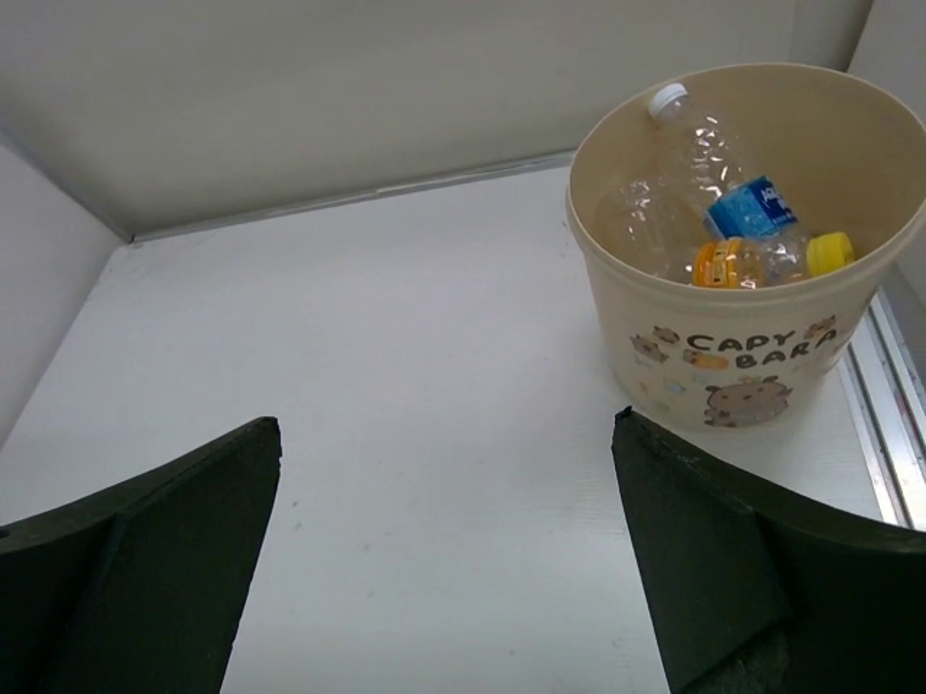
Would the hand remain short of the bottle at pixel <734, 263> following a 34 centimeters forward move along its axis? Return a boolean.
False

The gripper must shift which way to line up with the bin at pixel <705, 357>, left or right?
Right

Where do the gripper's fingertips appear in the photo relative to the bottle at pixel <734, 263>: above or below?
Below

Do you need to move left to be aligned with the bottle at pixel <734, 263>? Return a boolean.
False

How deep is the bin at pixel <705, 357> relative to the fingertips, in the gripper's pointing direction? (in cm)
18 centimeters

